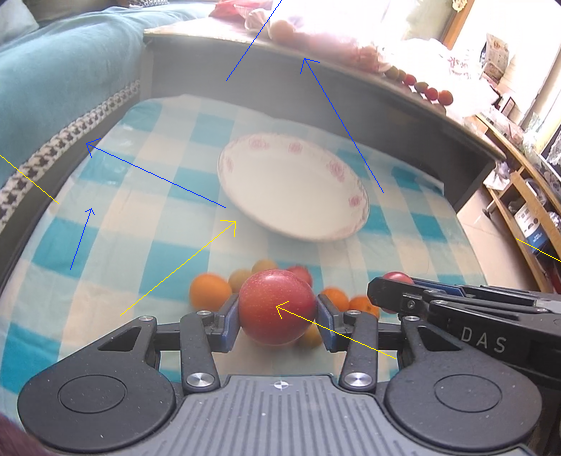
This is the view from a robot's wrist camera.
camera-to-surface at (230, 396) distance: 0.054 m.
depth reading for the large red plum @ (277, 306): 0.127 m.
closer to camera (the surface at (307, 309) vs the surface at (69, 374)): The surface at (69, 374).
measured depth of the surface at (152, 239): 0.231 m.
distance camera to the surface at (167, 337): 0.090 m.
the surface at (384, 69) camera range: 0.366 m.
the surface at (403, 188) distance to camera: 0.423 m.
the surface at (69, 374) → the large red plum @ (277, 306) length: 0.098 m.
